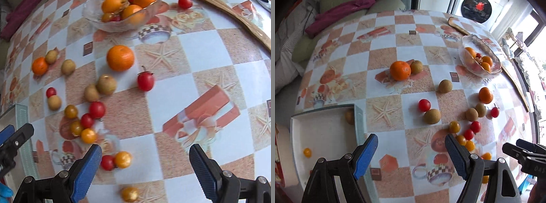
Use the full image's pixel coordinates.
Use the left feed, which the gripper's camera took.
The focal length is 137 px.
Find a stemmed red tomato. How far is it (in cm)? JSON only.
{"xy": [146, 81], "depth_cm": 15.7}
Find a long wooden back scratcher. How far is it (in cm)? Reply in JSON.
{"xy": [225, 8], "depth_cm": 14.9}
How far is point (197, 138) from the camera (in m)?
0.156
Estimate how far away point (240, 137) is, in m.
0.144
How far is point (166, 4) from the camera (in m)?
0.182
